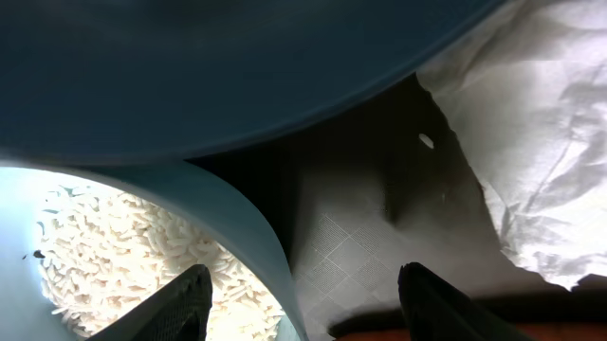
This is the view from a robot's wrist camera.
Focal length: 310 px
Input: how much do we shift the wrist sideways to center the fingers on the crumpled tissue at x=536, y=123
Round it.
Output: 6 cm to the right
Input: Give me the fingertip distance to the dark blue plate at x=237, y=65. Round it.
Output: 6 cm
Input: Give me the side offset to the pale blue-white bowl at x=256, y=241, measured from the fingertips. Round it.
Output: 1 cm to the left
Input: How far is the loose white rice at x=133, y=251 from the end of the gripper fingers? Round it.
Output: 6 cm
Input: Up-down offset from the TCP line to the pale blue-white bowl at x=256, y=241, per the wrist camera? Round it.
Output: 2 cm up
